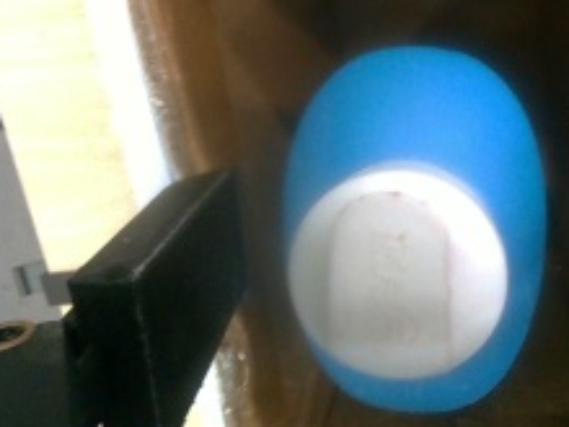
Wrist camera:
Distance from camera: which is greater, the spot at [319, 280] or the spot at [254, 3]? Tell me briefly. Probably the spot at [254, 3].
Not the pixel distance, the real one: how far is the spot at [254, 3] from the spot at [435, 260]? Give it in inches. Round it. Answer in a sentence. It's about 5 inches.
The spot at [236, 40] and the spot at [435, 260]: which is further from the camera? Answer in a sentence. My answer is the spot at [236, 40].
Estimate depth: the spot at [456, 324]. Give it in inches. Round it. Tell me briefly. Estimated at 3 inches.
For this image, determine the depth of the spot at [435, 342]. Give it in inches. Round it. Tell me briefly. 3 inches.
What's the camera's distance to the spot at [200, 332]? Give it in inches. Round it. Tell me briefly. About 3 inches from the camera.
Checking: how far is the spot at [456, 324] from the spot at [236, 40]? Give it in inches. Round it. Tell me briefly. Approximately 4 inches.
